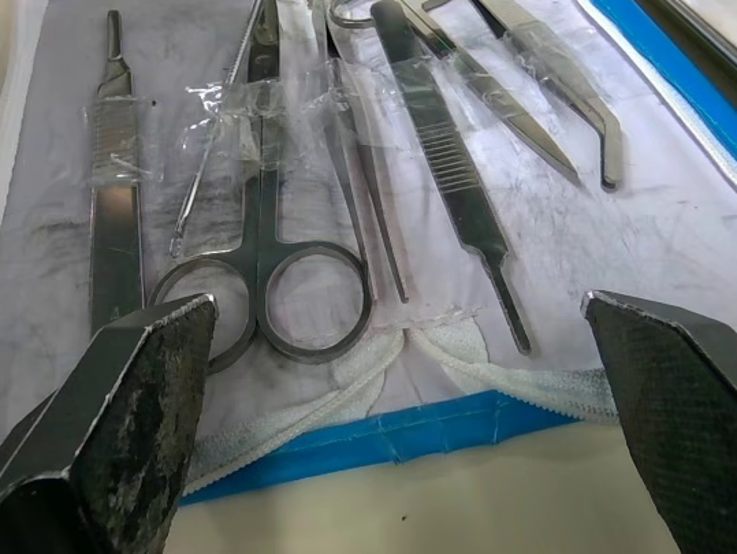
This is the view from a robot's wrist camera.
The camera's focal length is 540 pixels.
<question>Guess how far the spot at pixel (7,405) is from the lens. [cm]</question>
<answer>Around 9.0 cm.</answer>
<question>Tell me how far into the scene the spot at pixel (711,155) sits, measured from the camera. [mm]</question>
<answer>Around 119 mm.</answer>
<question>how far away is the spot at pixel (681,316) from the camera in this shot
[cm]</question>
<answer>Around 8.4 cm.</answer>
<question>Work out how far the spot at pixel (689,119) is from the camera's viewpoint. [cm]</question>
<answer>Around 12.5 cm.</answer>
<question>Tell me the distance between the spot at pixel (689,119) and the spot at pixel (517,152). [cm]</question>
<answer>Around 4.1 cm.</answer>
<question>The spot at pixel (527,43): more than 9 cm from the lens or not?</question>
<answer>Yes.</answer>
